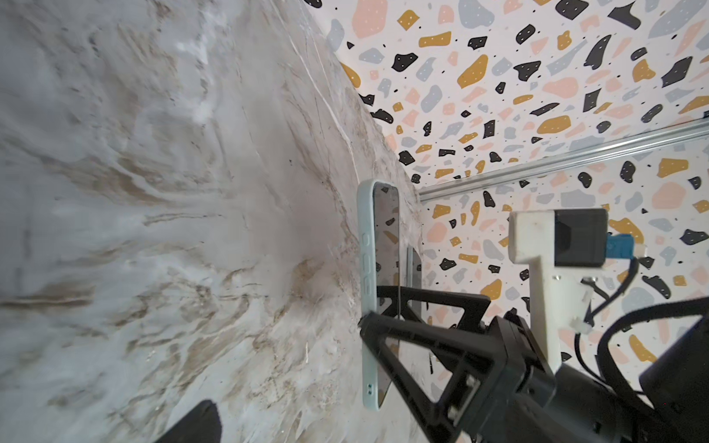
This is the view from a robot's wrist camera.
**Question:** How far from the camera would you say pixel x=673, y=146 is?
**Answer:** 65.5 cm

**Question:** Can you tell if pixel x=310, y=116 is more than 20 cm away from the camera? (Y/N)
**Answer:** Y

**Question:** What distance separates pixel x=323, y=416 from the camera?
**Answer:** 28.1 cm

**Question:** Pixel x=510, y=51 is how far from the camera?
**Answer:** 50.5 cm

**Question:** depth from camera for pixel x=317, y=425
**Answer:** 27.0 cm

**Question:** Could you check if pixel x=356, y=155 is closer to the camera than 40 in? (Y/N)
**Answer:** Y

